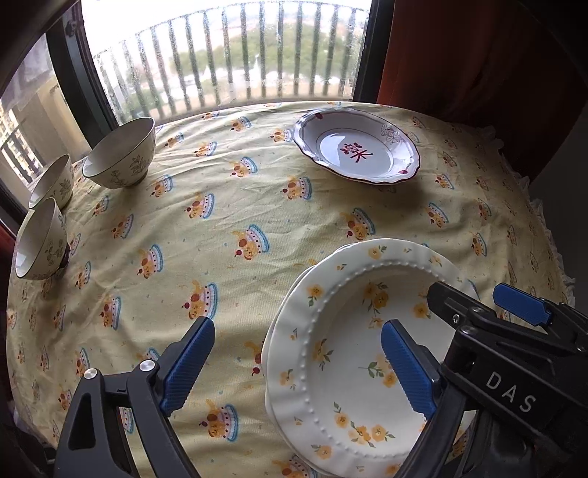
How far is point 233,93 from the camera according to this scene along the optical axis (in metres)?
1.562

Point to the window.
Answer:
(235, 63)

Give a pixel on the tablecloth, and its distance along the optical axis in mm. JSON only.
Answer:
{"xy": [257, 206], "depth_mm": 248}

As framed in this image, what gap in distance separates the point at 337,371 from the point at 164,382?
0.127 metres

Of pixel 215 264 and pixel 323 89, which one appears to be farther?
pixel 323 89

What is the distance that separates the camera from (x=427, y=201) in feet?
0.867

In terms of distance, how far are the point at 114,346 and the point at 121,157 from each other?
10.86 inches

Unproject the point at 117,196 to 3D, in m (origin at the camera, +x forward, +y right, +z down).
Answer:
(0.253, -0.270, -0.091)

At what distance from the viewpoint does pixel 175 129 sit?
1.049ft

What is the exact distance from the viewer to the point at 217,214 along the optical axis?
9.51 inches

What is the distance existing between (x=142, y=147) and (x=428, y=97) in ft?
1.807

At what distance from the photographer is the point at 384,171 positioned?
272 mm

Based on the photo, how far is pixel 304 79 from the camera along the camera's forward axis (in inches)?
60.63

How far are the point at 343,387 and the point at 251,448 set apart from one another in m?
0.100

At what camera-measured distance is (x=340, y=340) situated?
165 millimetres

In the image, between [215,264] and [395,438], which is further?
[215,264]

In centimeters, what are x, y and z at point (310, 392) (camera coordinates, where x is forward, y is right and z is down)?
(13.4, 1.0, 9.1)

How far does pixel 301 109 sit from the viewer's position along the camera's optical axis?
1.143 ft

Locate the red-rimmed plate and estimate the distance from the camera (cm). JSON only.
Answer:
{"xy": [357, 151], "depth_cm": 29.1}

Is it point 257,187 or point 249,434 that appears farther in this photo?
point 257,187
